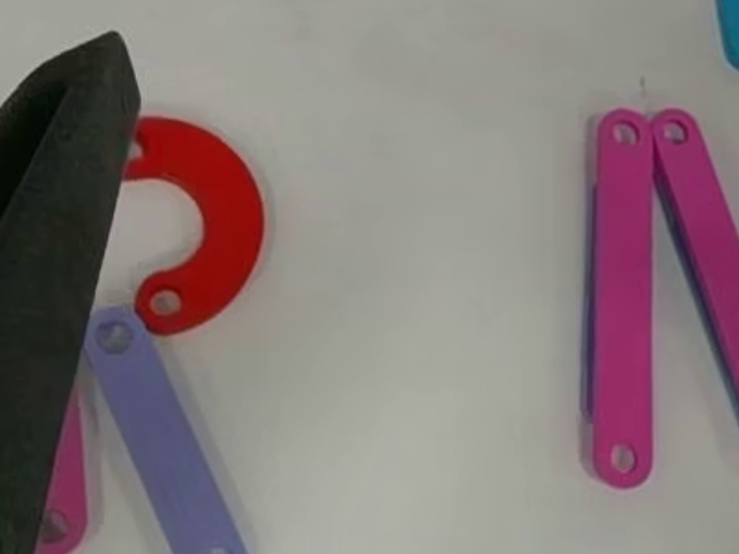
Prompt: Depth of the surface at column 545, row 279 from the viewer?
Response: I'd estimate 39.9cm.

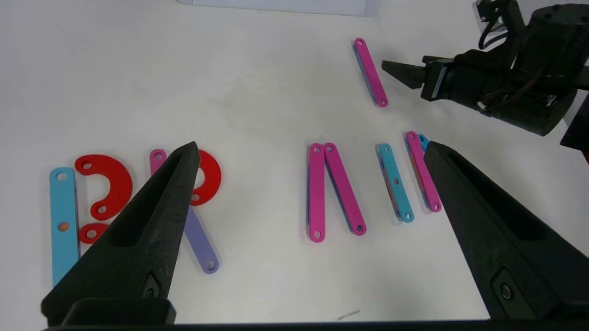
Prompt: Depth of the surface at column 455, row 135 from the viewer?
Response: I'd estimate 50.6cm.

